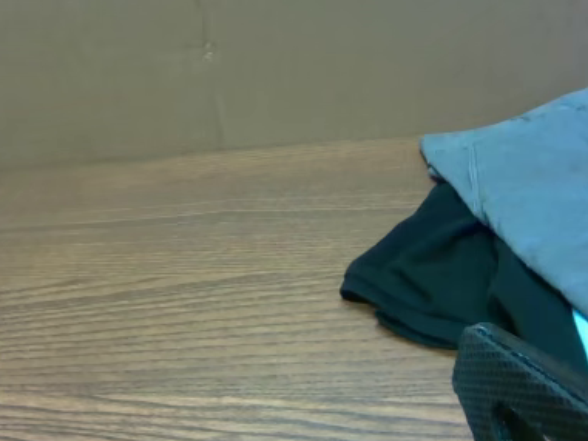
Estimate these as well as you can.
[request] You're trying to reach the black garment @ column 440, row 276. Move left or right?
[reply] Right
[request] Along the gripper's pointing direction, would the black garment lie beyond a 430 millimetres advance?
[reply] No
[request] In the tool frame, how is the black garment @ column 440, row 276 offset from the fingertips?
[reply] 150 millimetres right, 142 millimetres down and 212 millimetres forward
